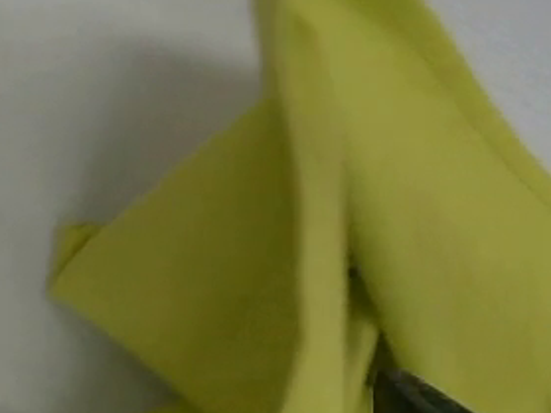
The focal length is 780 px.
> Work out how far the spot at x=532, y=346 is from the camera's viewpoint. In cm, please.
37.9 centimeters or so.
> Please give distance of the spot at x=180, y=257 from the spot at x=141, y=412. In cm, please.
They're about 7.2 centimeters apart.
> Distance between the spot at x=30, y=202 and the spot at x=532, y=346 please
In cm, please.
roughly 24.4 centimeters
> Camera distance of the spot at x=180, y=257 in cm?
Depth: 29.0 centimeters.
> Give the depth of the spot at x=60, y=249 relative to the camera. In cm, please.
31.0 centimeters, roughly.
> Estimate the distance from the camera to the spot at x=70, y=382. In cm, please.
Looks like 30.4 centimeters.
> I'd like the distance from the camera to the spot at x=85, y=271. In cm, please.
29.8 centimeters.
